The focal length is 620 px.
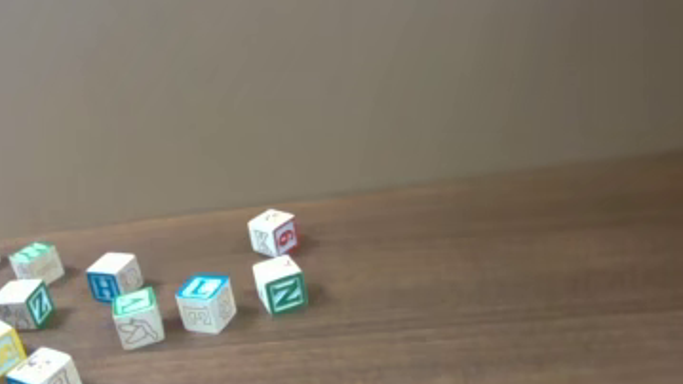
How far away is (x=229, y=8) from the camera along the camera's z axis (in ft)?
1.85

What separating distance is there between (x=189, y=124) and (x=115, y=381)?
281 millimetres

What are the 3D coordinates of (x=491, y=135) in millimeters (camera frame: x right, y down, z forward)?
(148, -55, 622)

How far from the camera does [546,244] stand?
495 mm

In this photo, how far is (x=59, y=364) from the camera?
14.95 inches

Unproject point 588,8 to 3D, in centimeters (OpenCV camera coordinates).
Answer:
(22.4, -16.7, 57.5)

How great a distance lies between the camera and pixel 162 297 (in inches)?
19.41

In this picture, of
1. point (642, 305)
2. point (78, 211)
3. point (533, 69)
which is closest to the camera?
point (642, 305)

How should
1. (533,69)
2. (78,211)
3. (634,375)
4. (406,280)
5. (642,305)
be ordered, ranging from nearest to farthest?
(634,375)
(642,305)
(406,280)
(533,69)
(78,211)

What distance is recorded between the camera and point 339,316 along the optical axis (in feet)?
1.44

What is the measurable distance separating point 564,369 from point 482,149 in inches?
11.94

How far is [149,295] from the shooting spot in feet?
1.44

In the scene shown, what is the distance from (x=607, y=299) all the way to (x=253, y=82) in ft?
1.18

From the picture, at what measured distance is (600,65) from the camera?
1.959ft

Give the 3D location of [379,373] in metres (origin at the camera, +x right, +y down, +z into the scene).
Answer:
(0.023, 0.112, 0.379)

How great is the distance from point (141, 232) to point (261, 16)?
0.795ft

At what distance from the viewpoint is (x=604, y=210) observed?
0.54 m

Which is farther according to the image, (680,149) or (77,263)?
(680,149)

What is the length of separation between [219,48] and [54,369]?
32.5cm

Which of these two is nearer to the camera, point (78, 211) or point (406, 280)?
point (406, 280)

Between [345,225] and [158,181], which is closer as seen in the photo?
[345,225]

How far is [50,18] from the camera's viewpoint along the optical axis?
560 mm

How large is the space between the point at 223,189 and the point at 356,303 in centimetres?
24.2
